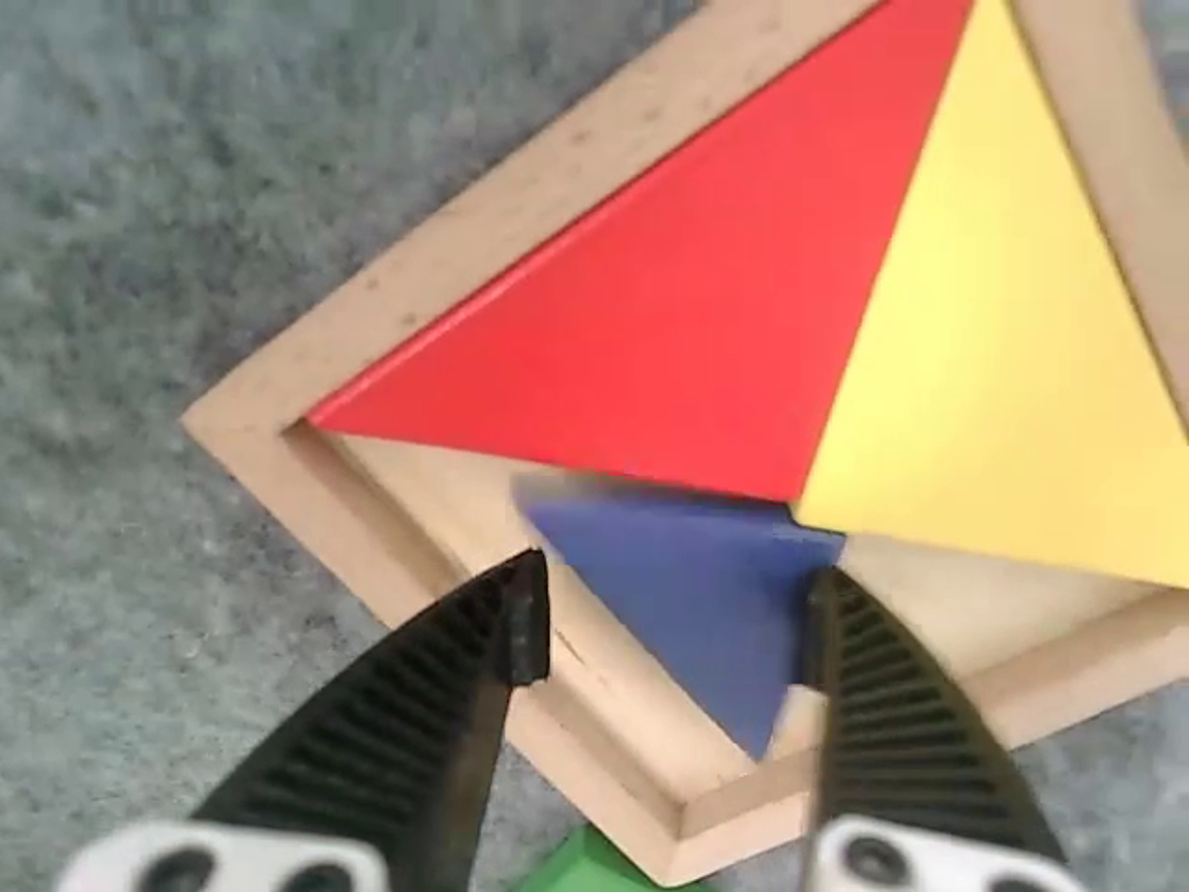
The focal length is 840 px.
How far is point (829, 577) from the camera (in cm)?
12.3
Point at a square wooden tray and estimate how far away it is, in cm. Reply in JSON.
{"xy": [1050, 645], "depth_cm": 13.9}
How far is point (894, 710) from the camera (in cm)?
9.4
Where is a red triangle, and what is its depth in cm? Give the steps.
Location: (666, 342)
Endpoints: (624, 188), (813, 453)
Size in pixels = √((813 - 624)² + (453 - 188)²) = 325 px
True size ≈ 4.5 cm
Depth = focal length × true size / size in pixels = 840 × 4.5 / 325 = 11.6 cm
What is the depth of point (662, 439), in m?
0.117
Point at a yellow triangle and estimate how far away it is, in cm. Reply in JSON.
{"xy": [1006, 426], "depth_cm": 11.6}
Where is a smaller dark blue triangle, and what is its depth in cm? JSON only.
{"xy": [703, 577], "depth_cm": 13.1}
